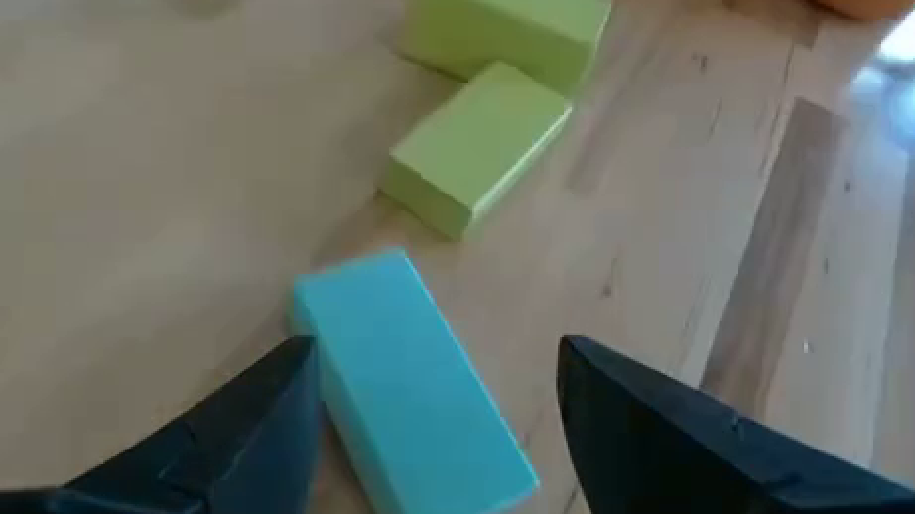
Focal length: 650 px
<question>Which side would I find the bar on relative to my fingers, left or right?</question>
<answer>Right</answer>
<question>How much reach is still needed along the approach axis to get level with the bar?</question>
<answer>3.2 in</answer>
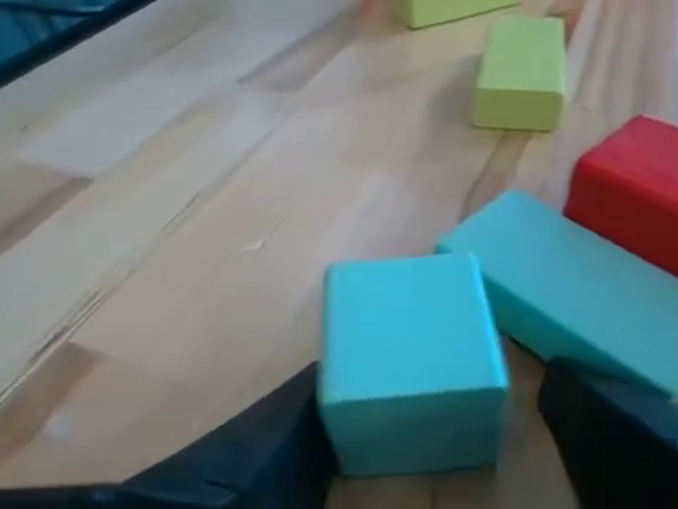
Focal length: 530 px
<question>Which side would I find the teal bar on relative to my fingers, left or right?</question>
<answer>Right</answer>
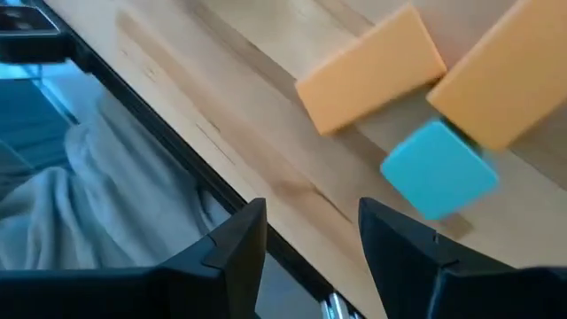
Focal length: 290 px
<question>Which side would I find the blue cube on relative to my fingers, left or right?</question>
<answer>Right</answer>
